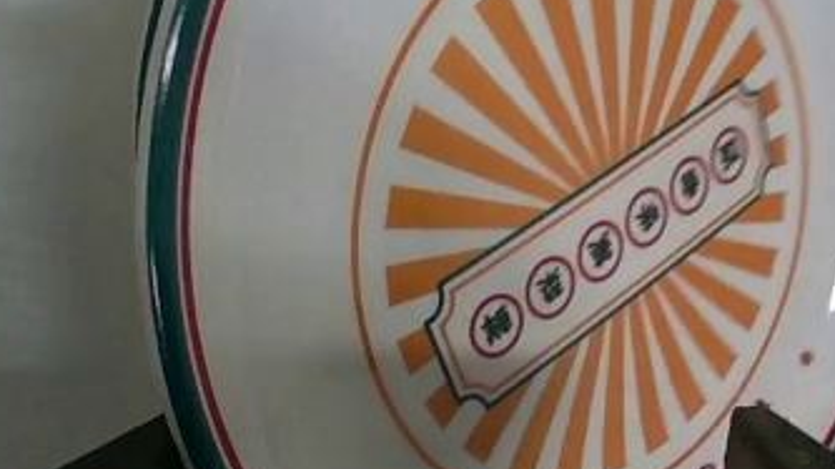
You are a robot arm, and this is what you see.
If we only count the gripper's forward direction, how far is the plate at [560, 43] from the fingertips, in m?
0.062 m.
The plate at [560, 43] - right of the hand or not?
Yep.
